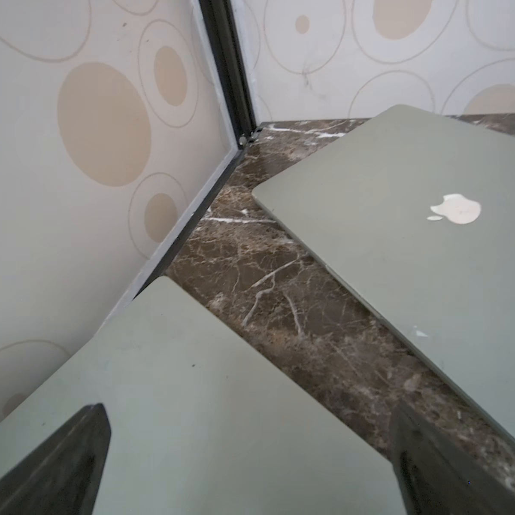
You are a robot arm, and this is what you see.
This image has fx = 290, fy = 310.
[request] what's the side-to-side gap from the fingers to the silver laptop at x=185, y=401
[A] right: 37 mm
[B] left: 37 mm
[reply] B
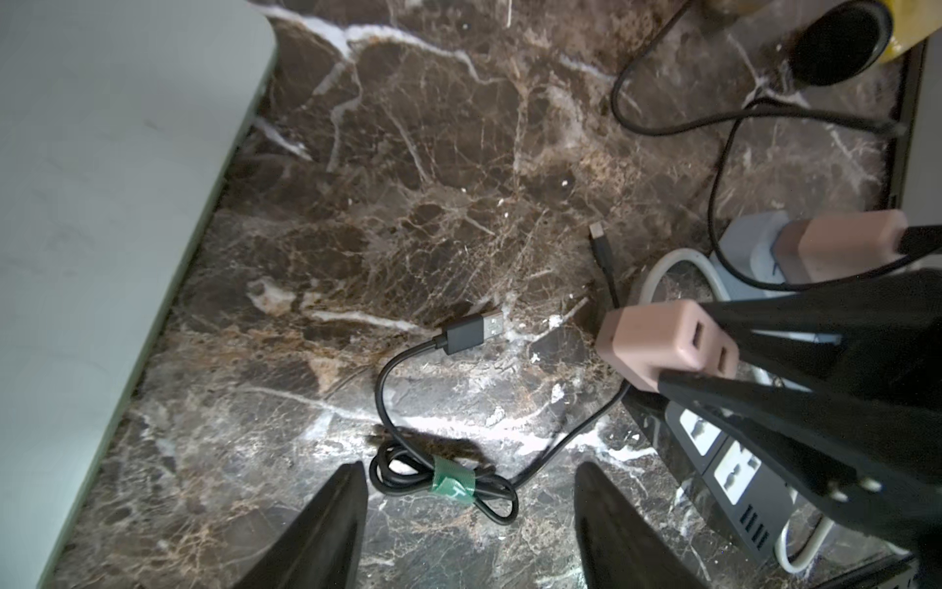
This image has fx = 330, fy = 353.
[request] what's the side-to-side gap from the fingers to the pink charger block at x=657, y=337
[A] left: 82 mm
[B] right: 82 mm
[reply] B
